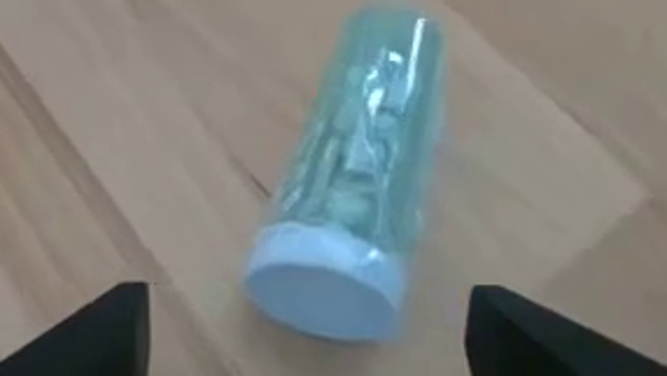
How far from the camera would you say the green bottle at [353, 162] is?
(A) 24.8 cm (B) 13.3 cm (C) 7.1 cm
B
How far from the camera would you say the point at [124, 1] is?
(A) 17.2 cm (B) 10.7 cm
A
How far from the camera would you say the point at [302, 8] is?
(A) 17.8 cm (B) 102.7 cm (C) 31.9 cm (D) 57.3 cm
A
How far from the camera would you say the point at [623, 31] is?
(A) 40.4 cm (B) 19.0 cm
B
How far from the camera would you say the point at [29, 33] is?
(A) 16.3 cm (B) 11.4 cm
A
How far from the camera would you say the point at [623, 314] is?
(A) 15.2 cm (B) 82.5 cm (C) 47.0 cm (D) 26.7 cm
A
